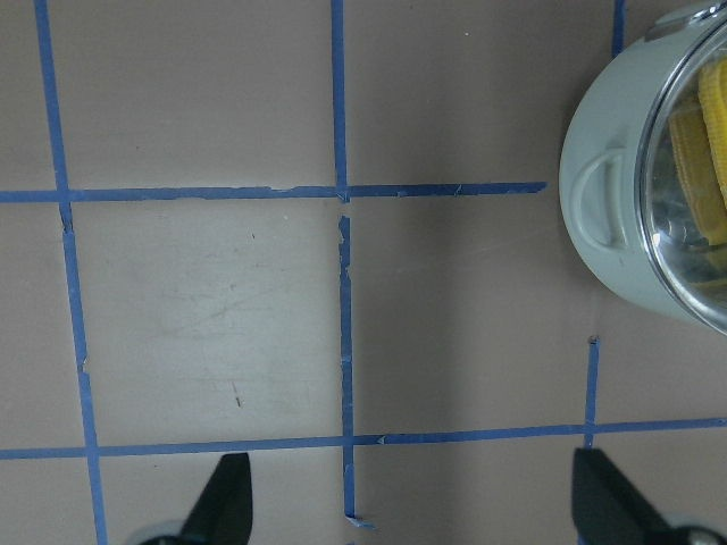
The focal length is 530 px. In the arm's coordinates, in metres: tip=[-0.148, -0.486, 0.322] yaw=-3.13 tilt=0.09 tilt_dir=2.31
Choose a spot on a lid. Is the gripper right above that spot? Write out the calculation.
Lid: pixel (683, 187)
Spot straight below the gripper: (358, 275)
Offset right in the image ≈ 0.283 m
Offset up in the image ≈ 0.076 m
Image right, in the arm's axes = (cos(yaw), sin(yaw)) = (cos(-3.13), sin(-3.13)) = (-1.000, -0.012)
Image up, in the arm's axes = (-sin(yaw), cos(yaw)) = (0.012, -1.000)
Move = offset right × image right + offset up × image up = 0.283 × (-1.000, -0.012) + 0.076 × (0.012, -1.000) = (-0.282, -0.079) m
Goal = tip + move = (-0.148, -0.486) + (-0.282, -0.079) = (-0.430, -0.565) m
Length of the move = √((-0.282)² + (-0.079)²) = 0.293 m
Lined up (within 0.02 m)? 0.293 ≥ 0.02, so no
